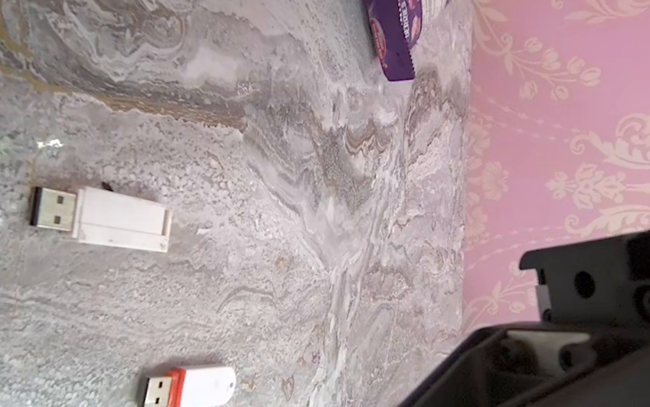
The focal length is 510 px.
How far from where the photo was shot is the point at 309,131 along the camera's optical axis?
1.034ft

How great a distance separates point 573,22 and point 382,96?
39.7 centimetres

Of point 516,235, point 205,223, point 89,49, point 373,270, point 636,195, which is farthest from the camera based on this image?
point 516,235

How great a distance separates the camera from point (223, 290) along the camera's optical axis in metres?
0.25

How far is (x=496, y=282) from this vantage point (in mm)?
758

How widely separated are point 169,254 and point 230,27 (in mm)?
103

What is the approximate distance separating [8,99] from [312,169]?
0.19 meters

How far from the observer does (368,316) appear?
414 millimetres

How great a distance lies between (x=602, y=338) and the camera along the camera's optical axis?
116 millimetres

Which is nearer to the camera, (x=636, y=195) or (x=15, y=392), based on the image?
(x=15, y=392)

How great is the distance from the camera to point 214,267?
24.3cm

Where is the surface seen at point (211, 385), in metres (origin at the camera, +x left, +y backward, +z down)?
(0.052, -0.233, 0.079)

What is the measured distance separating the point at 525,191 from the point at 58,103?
66.5 cm

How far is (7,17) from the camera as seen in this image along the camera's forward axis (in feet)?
0.51

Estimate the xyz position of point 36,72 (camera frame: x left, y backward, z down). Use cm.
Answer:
(9.0, -16.5, -3.8)

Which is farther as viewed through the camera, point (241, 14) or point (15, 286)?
point (241, 14)

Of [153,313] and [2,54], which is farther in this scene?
[153,313]

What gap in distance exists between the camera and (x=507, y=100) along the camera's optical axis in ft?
2.36

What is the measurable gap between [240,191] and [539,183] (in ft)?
1.87

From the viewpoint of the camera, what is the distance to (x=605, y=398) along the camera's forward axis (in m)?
0.10

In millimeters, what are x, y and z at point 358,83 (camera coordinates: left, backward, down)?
(-24, -376, -80)

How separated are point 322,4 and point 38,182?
20.8 cm

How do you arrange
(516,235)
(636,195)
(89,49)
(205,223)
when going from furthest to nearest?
(516,235), (636,195), (205,223), (89,49)
